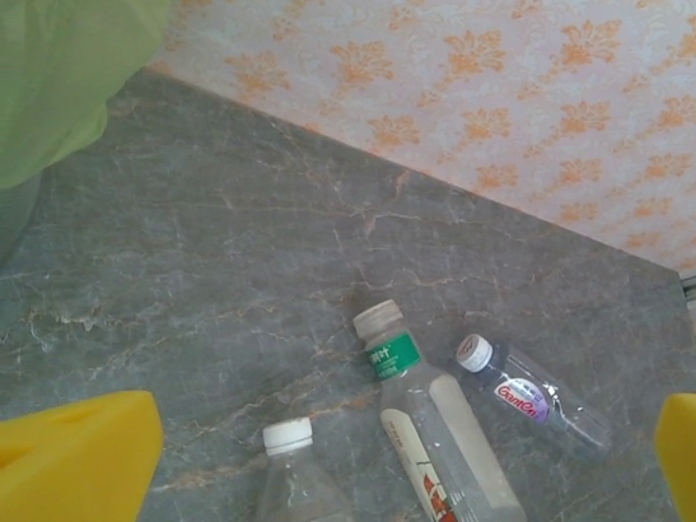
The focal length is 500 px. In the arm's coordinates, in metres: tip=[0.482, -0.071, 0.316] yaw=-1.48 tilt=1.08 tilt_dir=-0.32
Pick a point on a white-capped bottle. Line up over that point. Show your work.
White-capped bottle: at (448, 458)
Going straight down, the gripper lands at: (125, 472)
Gap right in the picture ≈ 0.210 m
Gap up in the picture ≈ 0.013 m
Picture right, in the arm's axes = (cos(yaw), sin(yaw)) = (cos(-1.48), sin(-1.48)) = (0.091, -0.996)
Picture up, in the arm's axes = (-sin(yaw), cos(yaw)) = (0.996, 0.091)
Move = gap right × picture right + gap up × picture up = 0.210 × (0.091, -0.996) + 0.013 × (0.996, 0.091) = (0.032, -0.208) m
Target = tip + move = (0.482, -0.071) + (0.032, -0.208) = (0.514, -0.279) m
Length of the move = √(0.032² + (-0.208)²) = 0.210 m
Lined up to begin with (within 0.02 m)? 0.210 ≥ 0.02, so no
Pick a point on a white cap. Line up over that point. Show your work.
White cap: at (473, 353)
Going straight down, the gripper lands at: (125, 472)
Gap right in the picture ≈ 0.257 m
Gap up in the picture ≈ 0.103 m
Picture right, in the arm's axes = (cos(yaw), sin(yaw)) = (cos(-1.48), sin(-1.48)) = (0.091, -0.996)
Picture up, in the arm's axes = (-sin(yaw), cos(yaw)) = (0.996, 0.091)
Move = gap right × picture right + gap up × picture up = 0.257 × (0.091, -0.996) + 0.103 × (0.996, 0.091) = (0.126, -0.247) m
Target = tip + move = (0.482, -0.071) + (0.126, -0.247) = (0.608, -0.318) m
Length of the move = √(0.126² + (-0.247)²) = 0.277 m
Lined up to begin with (within 0.02 m)? 0.277 ≥ 0.02, so no
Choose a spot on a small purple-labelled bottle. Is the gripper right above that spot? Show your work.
Small purple-labelled bottle: at (510, 376)
Going straight down, the gripper lands at: (125, 472)
Gap right in the picture ≈ 0.290 m
Gap up in the picture ≈ 0.084 m
Picture right, in the arm's axes = (cos(yaw), sin(yaw)) = (cos(-1.48), sin(-1.48)) = (0.091, -0.996)
Picture up, in the arm's axes = (-sin(yaw), cos(yaw)) = (0.996, 0.091)
Move = gap right × picture right + gap up × picture up = 0.290 × (0.091, -0.996) + 0.084 × (0.996, 0.091) = (0.110, -0.281) m
Target = tip + move = (0.482, -0.071) + (0.110, -0.281) = (0.592, -0.352) m
Length of the move = √(0.110² + (-0.281)²) = 0.302 m
Lined up (within 0.02 m)? 0.302 ≥ 0.02, so no
